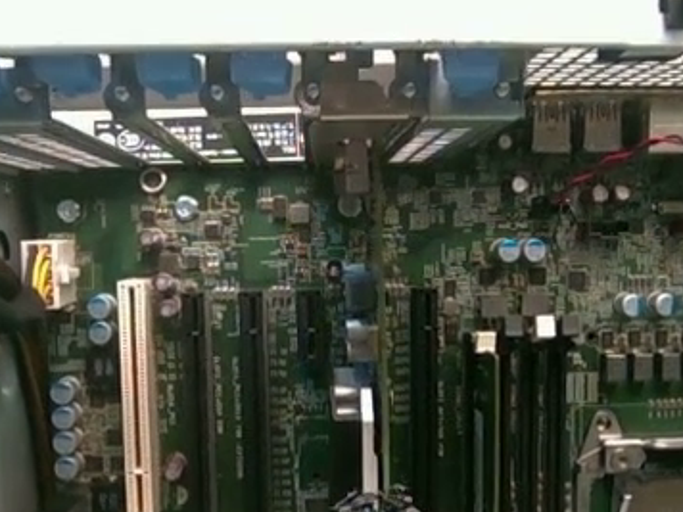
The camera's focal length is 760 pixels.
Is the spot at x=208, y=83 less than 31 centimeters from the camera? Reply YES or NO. YES
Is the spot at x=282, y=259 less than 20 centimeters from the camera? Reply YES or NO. NO
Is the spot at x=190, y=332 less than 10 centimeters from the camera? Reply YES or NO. NO
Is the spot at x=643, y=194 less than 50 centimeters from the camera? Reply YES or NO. YES
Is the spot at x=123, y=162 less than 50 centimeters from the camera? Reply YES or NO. YES
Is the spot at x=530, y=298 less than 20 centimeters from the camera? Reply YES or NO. NO
